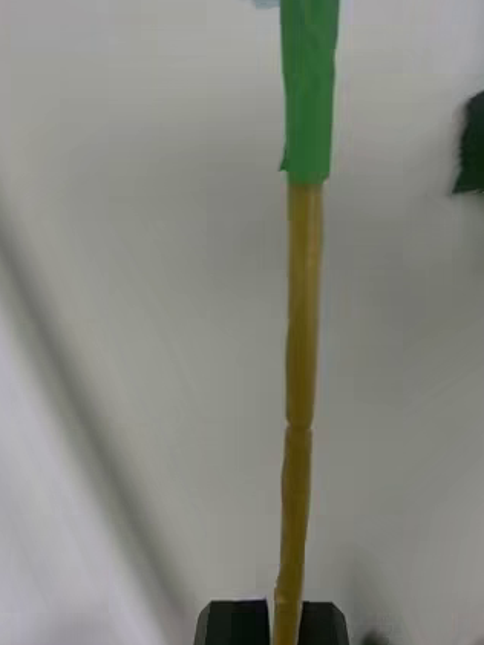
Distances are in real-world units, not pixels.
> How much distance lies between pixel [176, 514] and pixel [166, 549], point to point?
0.6 in
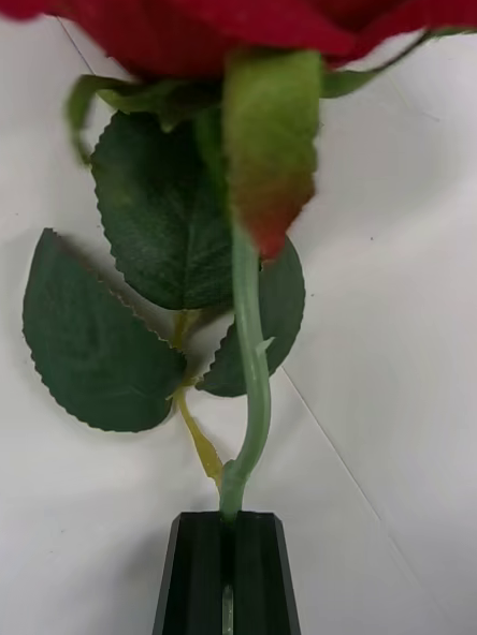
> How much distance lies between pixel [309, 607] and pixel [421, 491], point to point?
1.9 in
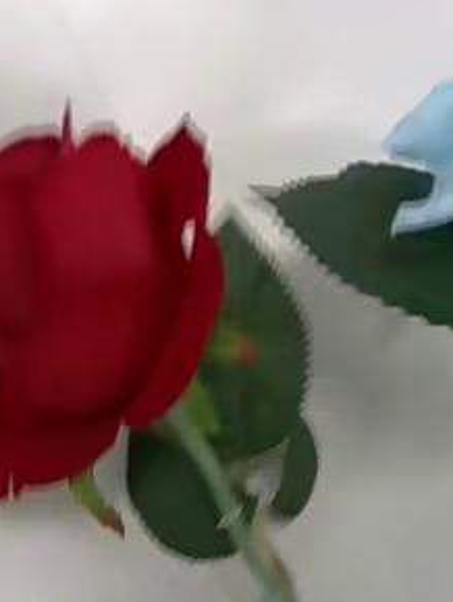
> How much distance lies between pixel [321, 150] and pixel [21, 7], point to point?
5.1 in
